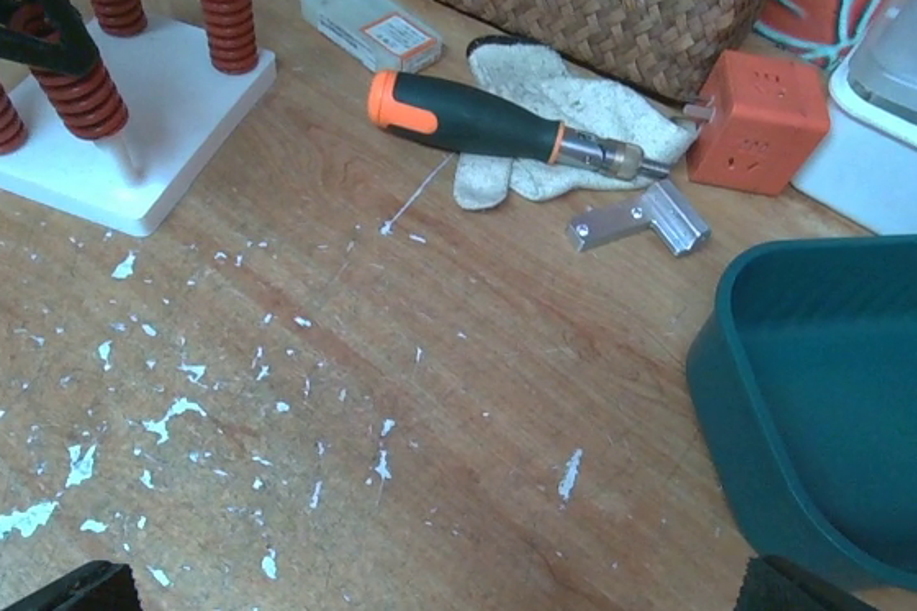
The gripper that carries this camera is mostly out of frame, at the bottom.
Q1. Quick one: fingertip distance to the cloth glove? Report lengths in centimetres. Just the number.
A1. 42

Q2. Quick one: fingertip distance to the teal bin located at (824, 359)? Report lengths in centimetres. Just the number.
A2. 34

Q3. Quick one: fingertip distance to the white base plate located at (187, 105)? Report lengths in centimetres. Just the number.
A3. 37

Q4. Quick one: fingertip distance to the orange-handled screwdriver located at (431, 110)? Report lengths in centimetres. Just the number.
A4. 33

